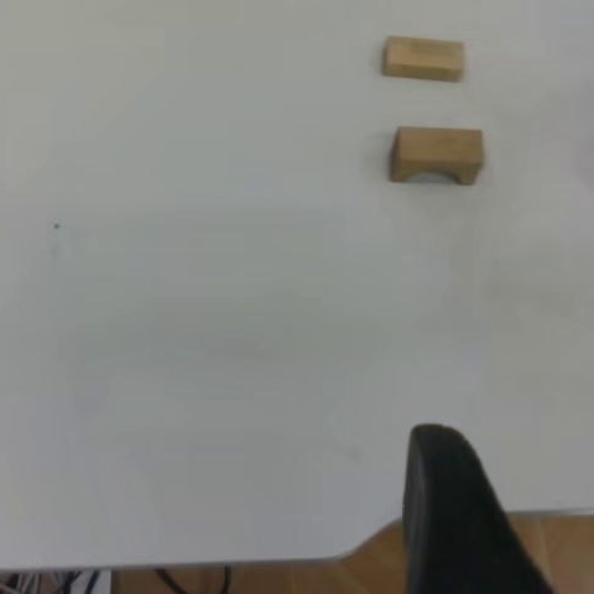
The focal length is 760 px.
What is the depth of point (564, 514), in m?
0.473
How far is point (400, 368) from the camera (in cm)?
51.3
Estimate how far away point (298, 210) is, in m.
0.566
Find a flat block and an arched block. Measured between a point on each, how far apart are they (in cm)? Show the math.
Flat block: pixel (423, 58), depth ~ 61.1 cm
Arched block: pixel (438, 154), depth ~ 55.1 cm
Offset across the image ~ 8.8 cm
Depth offset = 61.1 - 55.1 = 6.0 cm
Straight-line distance = sqrt(offset across the image**2 + depth offset**2) = sqrt(8.8**2 + 6.0**2) = 10.7 cm
